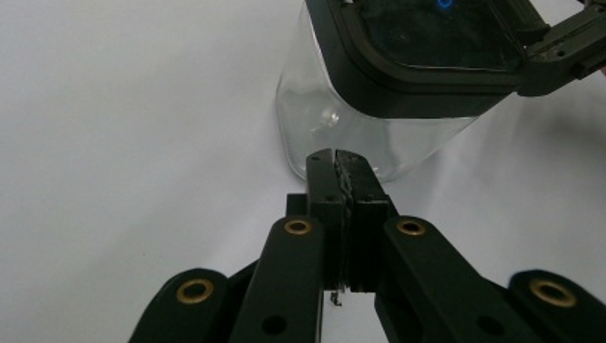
closest to cam between the surface at (337, 318) and the surface at (539, 122)?
Answer:
surface at (337, 318)
depth from camera for the surface at (584, 49)
(in inches) Digits only.
Answer:
5.3
Estimate the camera's range to the surface at (242, 183). (in inches) Digits only.
Answer:
6.3
From this vantage point, how far off is the surface at (170, 208)? (in inches) Digits only.
Answer:
5.7
how far away is the surface at (213, 266) from the camera in this shot
(in inches) Digits only.
Answer:
5.4
Depth estimate for the surface at (146, 150), please. (in inches) Digits only.
Answer:
6.0
